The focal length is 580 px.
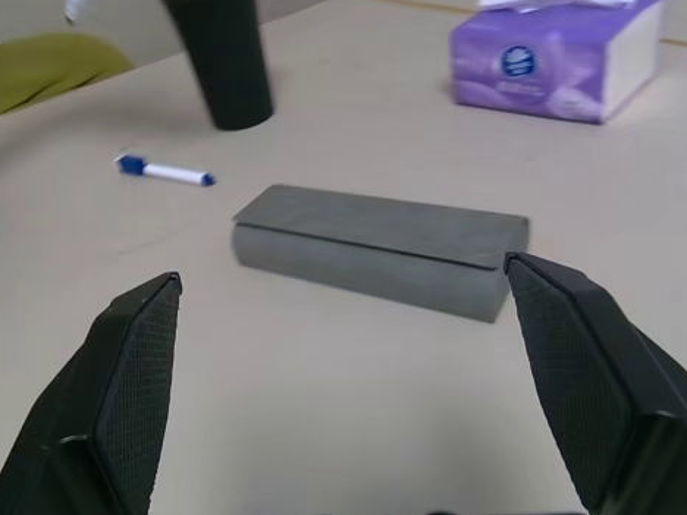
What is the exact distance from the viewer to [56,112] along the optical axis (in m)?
0.673

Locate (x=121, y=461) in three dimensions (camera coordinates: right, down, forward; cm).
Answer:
(-3.4, 3.1, 8.5)

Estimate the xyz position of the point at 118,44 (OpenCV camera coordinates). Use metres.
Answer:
(-0.428, -0.405, 1.062)

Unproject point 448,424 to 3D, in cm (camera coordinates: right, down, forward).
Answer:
(4.4, 7.0, 24.7)

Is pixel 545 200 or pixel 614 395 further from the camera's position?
pixel 545 200

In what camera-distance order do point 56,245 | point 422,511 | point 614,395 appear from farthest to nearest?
point 56,245
point 422,511
point 614,395

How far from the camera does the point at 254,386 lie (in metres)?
0.277

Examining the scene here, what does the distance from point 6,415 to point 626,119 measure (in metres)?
0.442

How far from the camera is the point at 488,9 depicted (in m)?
0.462

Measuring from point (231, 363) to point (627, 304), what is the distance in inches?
7.73

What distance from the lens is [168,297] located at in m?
0.119

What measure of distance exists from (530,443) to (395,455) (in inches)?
2.10

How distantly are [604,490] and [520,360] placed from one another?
0.604 ft

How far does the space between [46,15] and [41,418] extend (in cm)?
111.9

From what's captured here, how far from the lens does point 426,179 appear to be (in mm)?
403

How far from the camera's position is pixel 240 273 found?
352mm

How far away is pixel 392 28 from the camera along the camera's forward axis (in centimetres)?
70.4

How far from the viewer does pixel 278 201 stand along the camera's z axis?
1.160ft

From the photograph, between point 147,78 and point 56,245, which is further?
point 147,78

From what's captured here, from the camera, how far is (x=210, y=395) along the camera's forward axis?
10.88 inches

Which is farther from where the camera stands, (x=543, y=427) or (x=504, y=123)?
(x=504, y=123)

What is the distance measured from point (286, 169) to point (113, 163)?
0.184 meters

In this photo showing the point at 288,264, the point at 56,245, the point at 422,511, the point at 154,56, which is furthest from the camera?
the point at 154,56
